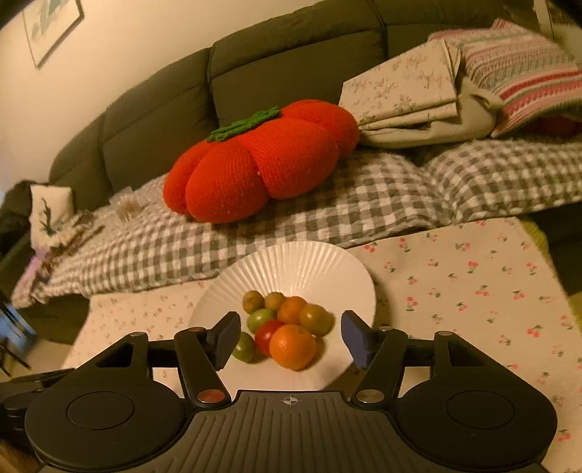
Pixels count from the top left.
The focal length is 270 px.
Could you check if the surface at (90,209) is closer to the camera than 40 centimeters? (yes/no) No
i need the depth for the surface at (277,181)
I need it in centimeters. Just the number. 36.0
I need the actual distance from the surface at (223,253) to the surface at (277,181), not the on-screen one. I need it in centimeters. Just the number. 13.9
